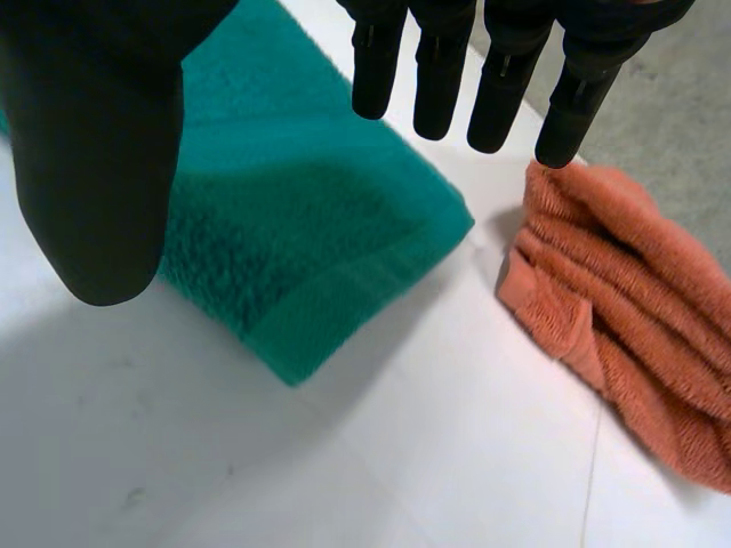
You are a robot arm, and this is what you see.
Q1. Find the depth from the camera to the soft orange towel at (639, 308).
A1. 222 mm.

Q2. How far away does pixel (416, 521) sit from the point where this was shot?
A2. 142 mm.

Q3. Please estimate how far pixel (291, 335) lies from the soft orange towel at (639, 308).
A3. 176 mm.

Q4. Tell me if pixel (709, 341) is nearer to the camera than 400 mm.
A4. Yes.

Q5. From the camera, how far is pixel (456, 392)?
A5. 185 mm.

